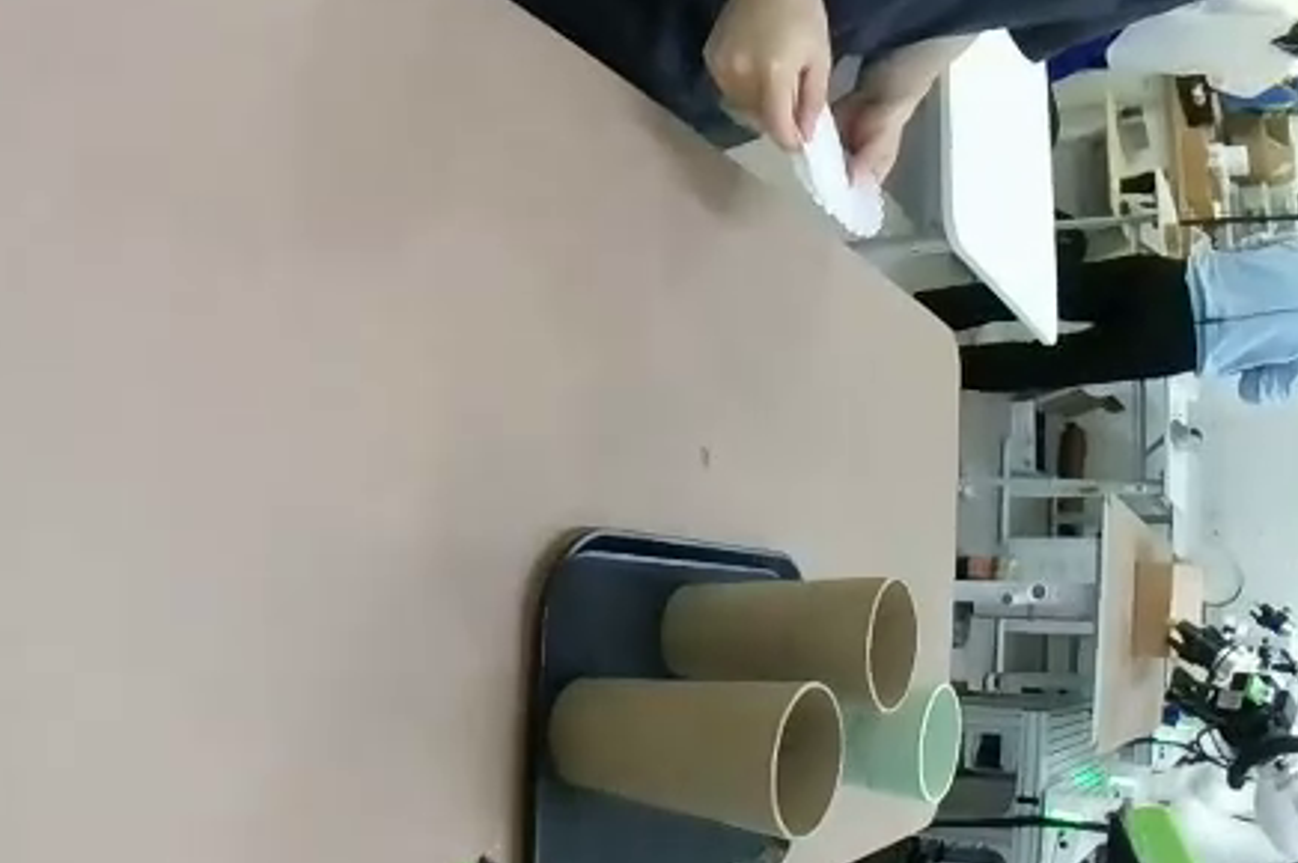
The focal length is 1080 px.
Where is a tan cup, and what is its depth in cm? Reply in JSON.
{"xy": [745, 754], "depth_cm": 54.6}
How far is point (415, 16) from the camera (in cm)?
51.6
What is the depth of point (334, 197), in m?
0.482
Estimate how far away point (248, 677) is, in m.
0.447
